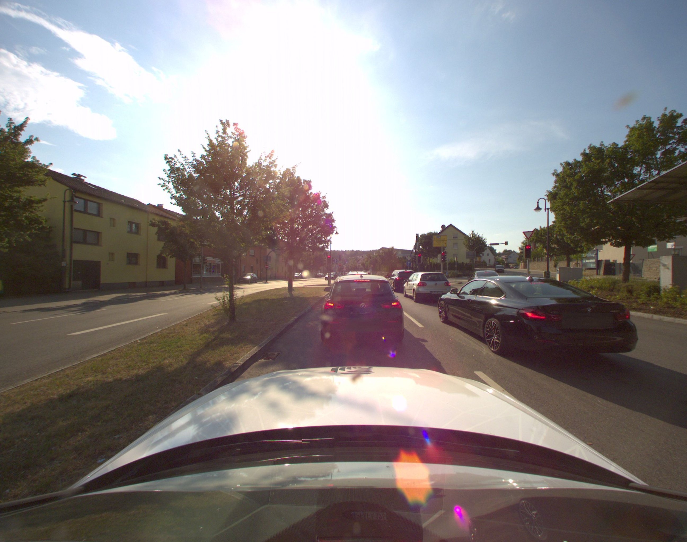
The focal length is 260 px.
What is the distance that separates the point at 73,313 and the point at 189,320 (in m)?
6.73

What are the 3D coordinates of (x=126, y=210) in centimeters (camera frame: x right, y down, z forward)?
(-1892, -497, 2193)

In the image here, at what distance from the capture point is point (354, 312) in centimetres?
493

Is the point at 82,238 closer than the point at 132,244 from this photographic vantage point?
Yes

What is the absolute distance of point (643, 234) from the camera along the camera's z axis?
11978mm

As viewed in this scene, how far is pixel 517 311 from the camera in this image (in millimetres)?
4145

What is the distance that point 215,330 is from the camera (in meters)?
6.10

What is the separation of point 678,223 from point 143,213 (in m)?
37.1

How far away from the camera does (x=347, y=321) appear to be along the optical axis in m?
4.91

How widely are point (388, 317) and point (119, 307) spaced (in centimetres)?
1296

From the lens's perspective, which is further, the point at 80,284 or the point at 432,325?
the point at 80,284

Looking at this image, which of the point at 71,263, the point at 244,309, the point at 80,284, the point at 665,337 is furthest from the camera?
the point at 80,284

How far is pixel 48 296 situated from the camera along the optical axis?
15.9 metres

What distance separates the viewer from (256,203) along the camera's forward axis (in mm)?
6038

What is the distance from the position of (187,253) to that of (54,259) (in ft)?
25.7

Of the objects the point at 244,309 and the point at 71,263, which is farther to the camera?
the point at 71,263

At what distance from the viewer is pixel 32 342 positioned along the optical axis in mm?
5804

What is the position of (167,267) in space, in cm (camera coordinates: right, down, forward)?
(-1901, -15, 2697)

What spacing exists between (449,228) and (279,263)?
45.4 meters

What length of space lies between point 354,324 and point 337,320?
1.12ft

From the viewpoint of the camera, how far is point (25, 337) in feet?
20.7

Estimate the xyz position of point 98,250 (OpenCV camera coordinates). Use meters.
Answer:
(-19.01, -1.44, 19.58)

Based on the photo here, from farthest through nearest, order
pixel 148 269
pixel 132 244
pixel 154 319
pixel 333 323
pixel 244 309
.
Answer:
pixel 148 269 > pixel 132 244 > pixel 244 309 > pixel 154 319 > pixel 333 323
